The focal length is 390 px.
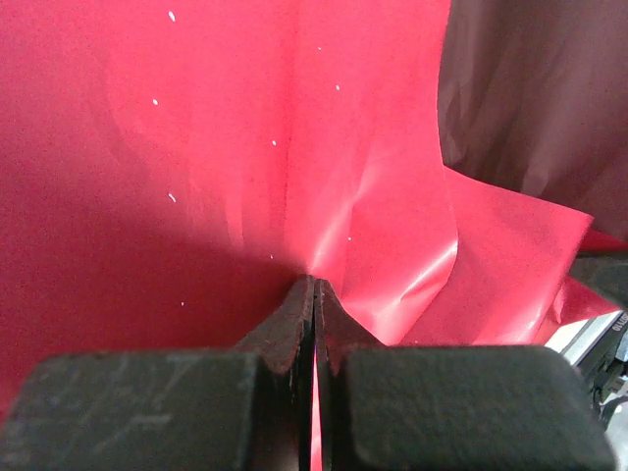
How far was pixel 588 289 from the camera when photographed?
0.185 m

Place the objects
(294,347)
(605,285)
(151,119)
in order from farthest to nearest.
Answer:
(605,285)
(151,119)
(294,347)

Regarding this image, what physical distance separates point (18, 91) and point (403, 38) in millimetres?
119

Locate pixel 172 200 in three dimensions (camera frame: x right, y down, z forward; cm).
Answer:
(-4.1, -1.1, 11.3)

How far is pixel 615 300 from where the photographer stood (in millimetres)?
175

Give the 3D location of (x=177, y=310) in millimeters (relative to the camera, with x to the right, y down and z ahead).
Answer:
(-43, 24, 125)

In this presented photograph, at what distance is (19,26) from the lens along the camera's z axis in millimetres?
83

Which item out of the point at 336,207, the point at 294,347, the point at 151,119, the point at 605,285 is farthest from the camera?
the point at 605,285

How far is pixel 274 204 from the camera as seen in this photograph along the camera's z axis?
133mm

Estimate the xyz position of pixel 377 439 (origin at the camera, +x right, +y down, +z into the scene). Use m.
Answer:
(0.005, 0.015, 0.029)

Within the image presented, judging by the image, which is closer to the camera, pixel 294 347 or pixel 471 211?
pixel 294 347

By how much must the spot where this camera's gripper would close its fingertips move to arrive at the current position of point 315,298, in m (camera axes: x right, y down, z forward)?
(0.000, 0.001, -0.029)

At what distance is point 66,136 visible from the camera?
0.315 ft

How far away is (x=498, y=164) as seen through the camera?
198mm

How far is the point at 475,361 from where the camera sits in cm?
3.3

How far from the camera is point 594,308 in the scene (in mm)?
187

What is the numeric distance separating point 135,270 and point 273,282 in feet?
0.156

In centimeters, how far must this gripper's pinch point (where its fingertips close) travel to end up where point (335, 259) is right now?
1.3

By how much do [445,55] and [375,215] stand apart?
7.0 centimetres

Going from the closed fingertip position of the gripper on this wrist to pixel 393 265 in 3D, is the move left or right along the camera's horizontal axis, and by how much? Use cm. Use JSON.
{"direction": "right", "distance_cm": 3.3}

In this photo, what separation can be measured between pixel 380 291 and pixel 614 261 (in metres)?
0.107

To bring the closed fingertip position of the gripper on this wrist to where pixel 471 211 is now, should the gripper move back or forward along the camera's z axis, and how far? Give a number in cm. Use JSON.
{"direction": "forward", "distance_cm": 2.9}

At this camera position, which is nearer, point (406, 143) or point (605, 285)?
point (406, 143)

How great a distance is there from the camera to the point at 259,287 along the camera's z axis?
0.455 feet

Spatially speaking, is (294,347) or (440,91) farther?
(440,91)

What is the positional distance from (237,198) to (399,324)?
0.310ft

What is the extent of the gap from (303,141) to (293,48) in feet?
0.097
